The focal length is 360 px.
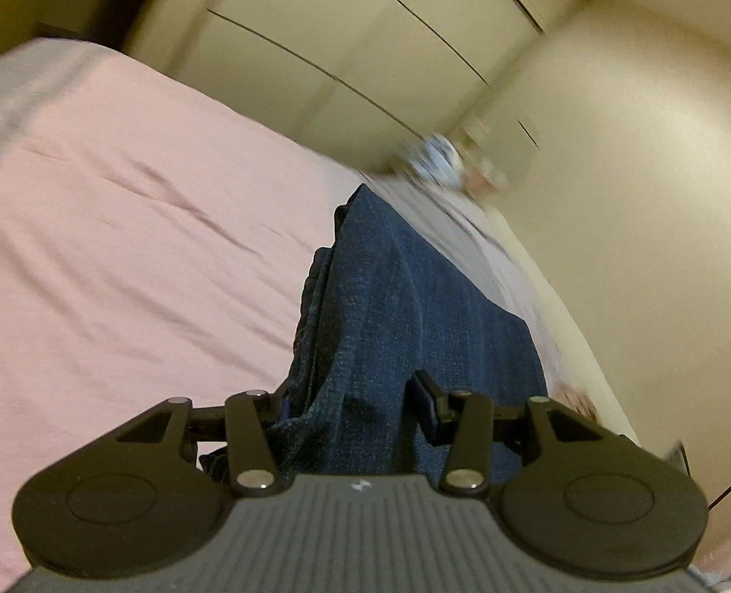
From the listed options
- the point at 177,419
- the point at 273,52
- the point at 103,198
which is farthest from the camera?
the point at 273,52

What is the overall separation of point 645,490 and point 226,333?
0.54 meters

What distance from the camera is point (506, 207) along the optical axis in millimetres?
1747

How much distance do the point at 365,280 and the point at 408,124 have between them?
2.27m

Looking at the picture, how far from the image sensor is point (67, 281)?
1.217 ft

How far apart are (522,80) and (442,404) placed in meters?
2.41

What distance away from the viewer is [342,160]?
2.16 m

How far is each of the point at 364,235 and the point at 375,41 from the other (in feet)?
6.77

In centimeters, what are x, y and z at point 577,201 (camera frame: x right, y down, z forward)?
(101.5, -45.5, 146.0)

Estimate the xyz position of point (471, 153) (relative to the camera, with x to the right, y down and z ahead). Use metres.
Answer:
(0.624, -0.840, 1.932)

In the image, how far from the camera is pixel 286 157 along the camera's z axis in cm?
104.9

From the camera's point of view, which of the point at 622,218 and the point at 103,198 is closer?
the point at 103,198

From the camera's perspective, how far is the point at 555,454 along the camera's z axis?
6.4 centimetres

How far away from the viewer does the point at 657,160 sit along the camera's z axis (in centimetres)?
117.3

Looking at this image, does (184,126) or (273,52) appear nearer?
(184,126)

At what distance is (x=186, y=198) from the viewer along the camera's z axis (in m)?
0.63

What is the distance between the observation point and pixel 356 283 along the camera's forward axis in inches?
5.84

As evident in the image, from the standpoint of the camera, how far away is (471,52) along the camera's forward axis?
1.83 metres

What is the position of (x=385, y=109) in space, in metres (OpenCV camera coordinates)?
(0.124, -1.158, 2.002)

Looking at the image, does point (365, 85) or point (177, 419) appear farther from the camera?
point (365, 85)

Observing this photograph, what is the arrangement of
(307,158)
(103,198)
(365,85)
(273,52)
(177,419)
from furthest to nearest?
(365,85), (273,52), (307,158), (103,198), (177,419)

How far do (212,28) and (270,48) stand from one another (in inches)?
13.74

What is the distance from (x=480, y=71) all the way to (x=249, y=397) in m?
2.52
